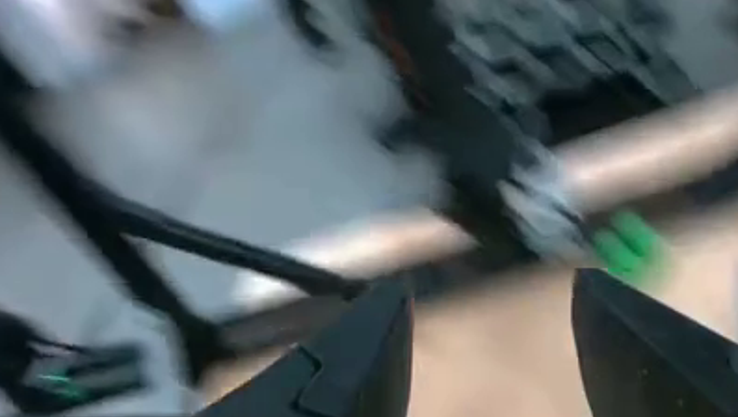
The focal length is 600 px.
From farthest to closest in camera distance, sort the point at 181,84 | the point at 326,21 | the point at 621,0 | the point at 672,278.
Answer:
1. the point at 181,84
2. the point at 326,21
3. the point at 621,0
4. the point at 672,278

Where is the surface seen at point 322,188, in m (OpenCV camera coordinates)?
(-0.208, -0.093, 2.834)

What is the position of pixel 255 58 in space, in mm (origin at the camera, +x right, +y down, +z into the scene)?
(-942, -1265, 5134)

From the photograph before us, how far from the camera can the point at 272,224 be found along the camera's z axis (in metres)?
2.765

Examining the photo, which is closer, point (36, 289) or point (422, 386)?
point (422, 386)

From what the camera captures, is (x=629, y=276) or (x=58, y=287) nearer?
(x=629, y=276)

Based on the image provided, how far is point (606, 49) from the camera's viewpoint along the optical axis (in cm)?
208.0

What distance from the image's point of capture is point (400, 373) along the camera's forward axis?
0.089m

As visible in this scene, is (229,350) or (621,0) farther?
(621,0)

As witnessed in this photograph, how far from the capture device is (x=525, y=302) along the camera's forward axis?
577 millimetres

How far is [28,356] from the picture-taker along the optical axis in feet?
2.546

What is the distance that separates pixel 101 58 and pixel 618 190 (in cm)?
556.1

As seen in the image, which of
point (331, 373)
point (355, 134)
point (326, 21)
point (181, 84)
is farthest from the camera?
point (181, 84)

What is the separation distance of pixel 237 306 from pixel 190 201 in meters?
2.757

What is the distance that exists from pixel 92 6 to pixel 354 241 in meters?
5.267

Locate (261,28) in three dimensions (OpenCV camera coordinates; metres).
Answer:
(-0.927, -1.569, 5.298)

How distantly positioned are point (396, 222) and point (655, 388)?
70.2 centimetres

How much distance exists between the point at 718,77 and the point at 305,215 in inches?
71.13

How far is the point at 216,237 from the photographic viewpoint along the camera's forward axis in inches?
24.33

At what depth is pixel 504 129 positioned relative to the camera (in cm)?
55.3

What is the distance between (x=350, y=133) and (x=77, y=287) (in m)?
1.588

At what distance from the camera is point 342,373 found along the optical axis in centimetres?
6.7

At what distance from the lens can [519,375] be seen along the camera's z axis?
0.511 m
